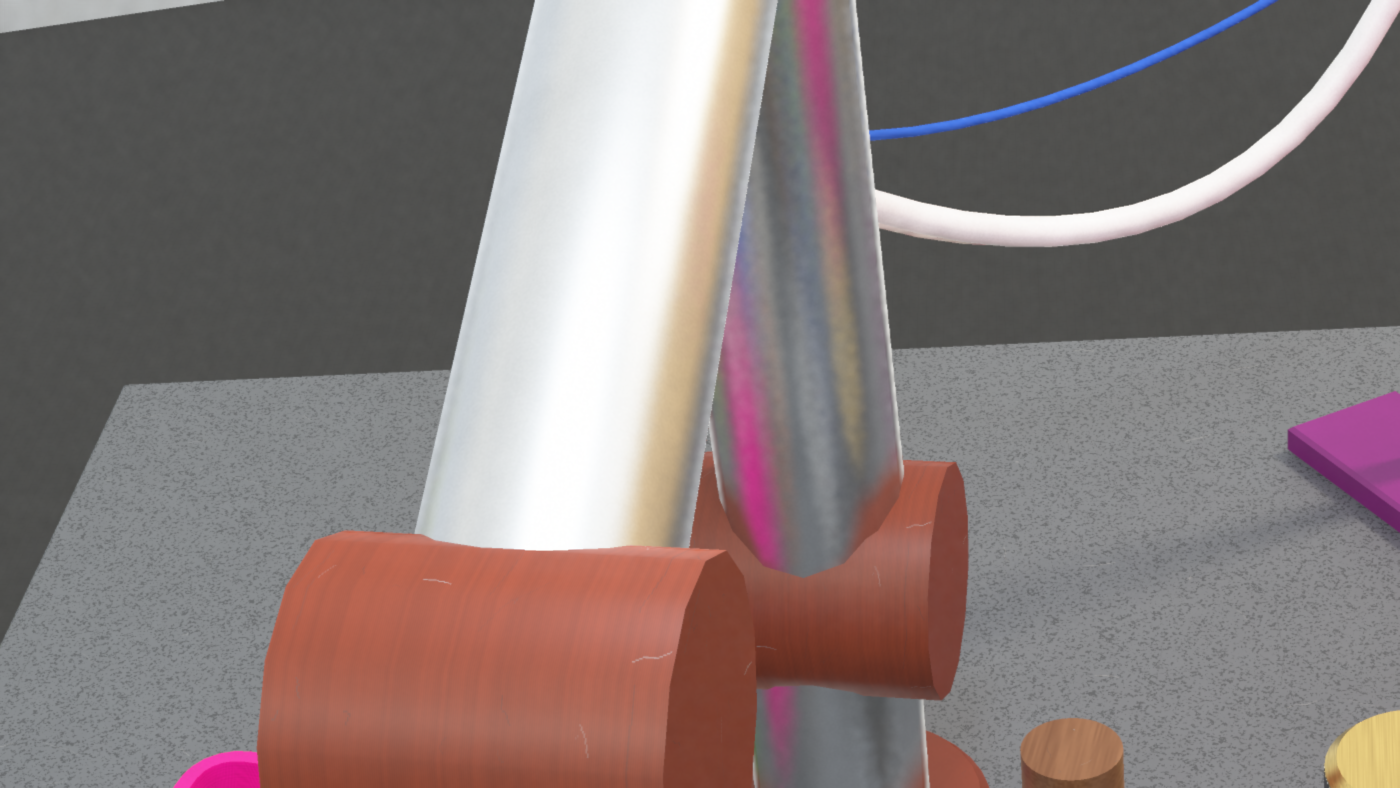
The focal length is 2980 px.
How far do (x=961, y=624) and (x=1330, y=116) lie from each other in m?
2.10

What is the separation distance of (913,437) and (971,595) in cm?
14.3

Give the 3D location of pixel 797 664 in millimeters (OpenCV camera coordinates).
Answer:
(36, 100, 1098)

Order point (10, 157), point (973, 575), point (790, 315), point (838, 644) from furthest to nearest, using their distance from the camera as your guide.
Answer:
point (10, 157), point (973, 575), point (838, 644), point (790, 315)

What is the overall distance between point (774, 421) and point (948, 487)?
0.311 feet

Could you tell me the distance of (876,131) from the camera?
1.18 metres

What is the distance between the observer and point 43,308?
9.957ft

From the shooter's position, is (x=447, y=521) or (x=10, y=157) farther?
(x=10, y=157)

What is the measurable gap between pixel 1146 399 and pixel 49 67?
2353mm

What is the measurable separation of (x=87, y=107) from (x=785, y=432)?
2557mm

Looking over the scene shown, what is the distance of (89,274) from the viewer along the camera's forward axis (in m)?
3.09

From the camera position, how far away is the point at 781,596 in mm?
1085

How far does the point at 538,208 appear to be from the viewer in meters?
0.77

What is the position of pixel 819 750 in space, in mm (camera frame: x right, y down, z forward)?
(45, 135, 1126)

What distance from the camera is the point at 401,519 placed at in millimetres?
1459

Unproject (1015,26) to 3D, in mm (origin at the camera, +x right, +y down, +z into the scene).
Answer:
(361, -420, 3413)

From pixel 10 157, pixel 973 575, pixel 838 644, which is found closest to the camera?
pixel 838 644

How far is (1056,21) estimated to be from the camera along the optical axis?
341.4 centimetres

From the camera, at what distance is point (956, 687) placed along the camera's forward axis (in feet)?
4.25

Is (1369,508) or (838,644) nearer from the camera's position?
(838,644)

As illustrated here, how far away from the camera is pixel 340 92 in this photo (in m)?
3.43

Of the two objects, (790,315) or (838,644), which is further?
(838,644)

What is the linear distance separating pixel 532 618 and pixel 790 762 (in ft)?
1.55
